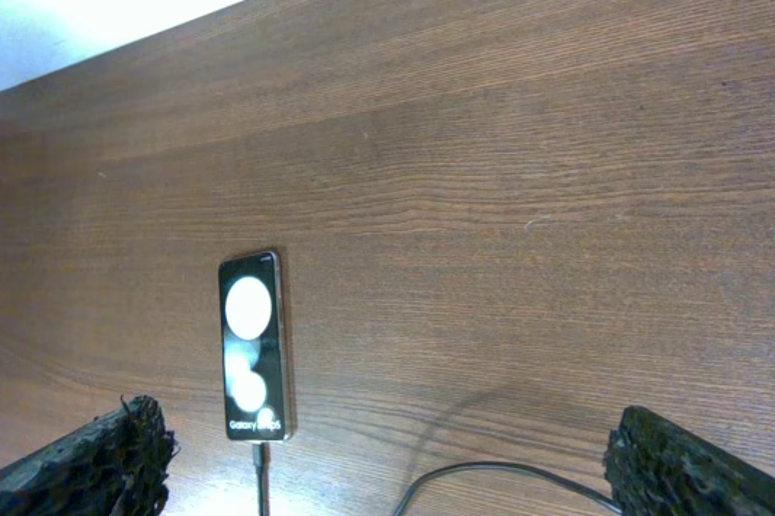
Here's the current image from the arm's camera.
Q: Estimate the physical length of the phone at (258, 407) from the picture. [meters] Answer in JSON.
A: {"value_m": 0.165}
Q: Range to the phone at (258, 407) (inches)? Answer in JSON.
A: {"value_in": 16.2}
